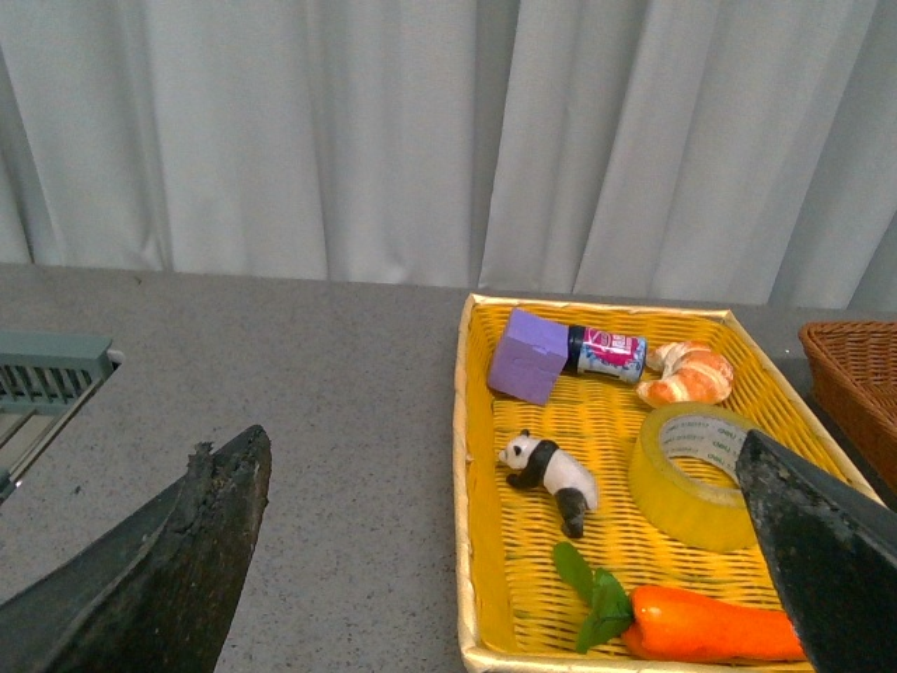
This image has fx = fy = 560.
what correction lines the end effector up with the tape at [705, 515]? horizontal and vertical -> right: 172 mm, then down: 232 mm
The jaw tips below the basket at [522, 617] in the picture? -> no
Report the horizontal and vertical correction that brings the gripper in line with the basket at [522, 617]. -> right: 37 mm, then down: 257 mm
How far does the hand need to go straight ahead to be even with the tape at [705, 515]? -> 200 mm
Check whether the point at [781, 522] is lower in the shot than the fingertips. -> yes
